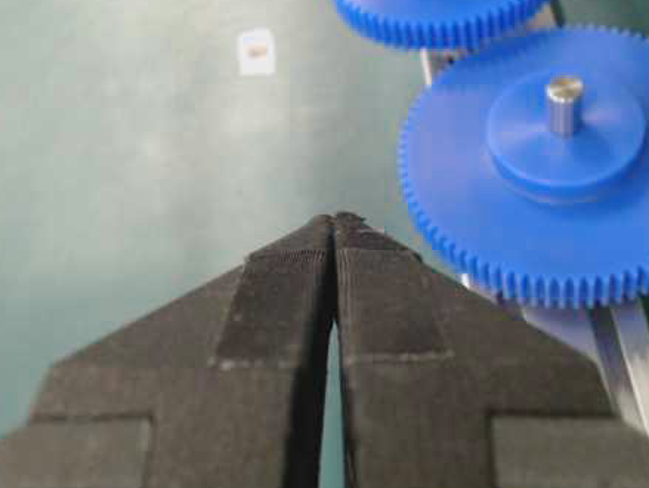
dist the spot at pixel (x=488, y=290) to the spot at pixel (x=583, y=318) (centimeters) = 3.8
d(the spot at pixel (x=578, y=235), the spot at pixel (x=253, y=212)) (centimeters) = 15.3
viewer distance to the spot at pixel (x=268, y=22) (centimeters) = 49.2
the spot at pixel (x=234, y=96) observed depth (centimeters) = 46.6
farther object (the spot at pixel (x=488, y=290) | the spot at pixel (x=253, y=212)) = spot at pixel (x=253, y=212)
